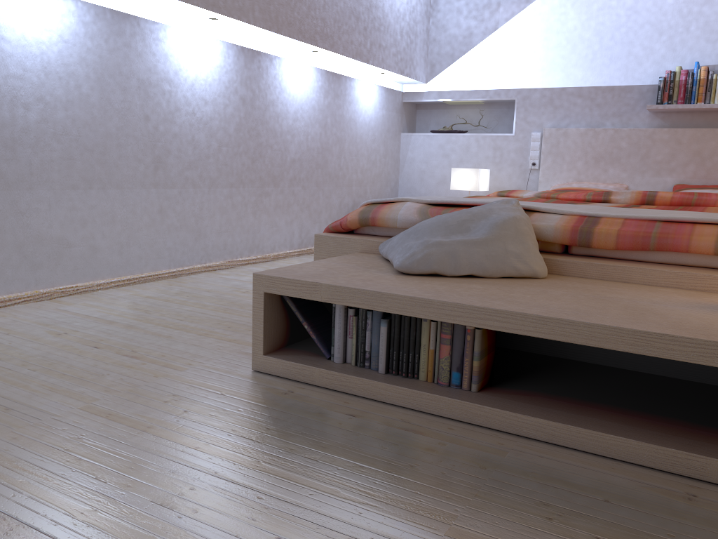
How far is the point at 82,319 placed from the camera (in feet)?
7.99

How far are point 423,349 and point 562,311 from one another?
39cm

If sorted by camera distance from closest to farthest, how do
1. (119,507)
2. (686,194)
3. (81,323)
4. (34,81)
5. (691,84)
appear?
(119,507), (81,323), (34,81), (686,194), (691,84)

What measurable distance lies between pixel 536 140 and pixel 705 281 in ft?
10.9

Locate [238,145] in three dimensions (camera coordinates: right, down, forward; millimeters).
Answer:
(-722, -743, 3732)

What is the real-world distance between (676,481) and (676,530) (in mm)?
207

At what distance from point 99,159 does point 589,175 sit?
3480mm

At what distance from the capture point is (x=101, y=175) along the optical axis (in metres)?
2.93

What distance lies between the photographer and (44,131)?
105 inches

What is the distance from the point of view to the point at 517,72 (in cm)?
500

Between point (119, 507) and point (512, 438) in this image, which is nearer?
point (119, 507)

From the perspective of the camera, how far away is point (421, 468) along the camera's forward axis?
1.33 metres

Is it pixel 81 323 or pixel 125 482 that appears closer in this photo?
pixel 125 482

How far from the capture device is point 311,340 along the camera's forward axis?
2065mm

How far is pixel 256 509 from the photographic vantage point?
1143 mm

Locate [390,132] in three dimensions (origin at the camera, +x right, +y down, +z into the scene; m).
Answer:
(0.27, -1.18, 5.39)

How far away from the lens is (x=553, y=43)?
4.83 meters

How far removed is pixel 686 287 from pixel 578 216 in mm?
455

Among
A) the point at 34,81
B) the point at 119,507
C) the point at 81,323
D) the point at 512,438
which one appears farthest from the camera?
the point at 34,81

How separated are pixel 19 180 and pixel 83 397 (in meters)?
1.37

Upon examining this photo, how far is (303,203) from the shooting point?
4.39 meters

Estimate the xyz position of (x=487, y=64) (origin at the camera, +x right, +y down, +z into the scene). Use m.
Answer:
(1.06, -1.69, 5.11)
